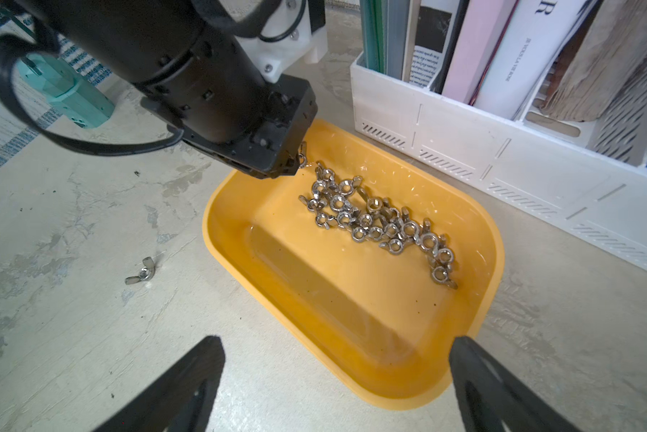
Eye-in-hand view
Prompt: Tell me the gap between the fingertips and the white divided file holder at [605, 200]. [m]
Response: 0.247 m

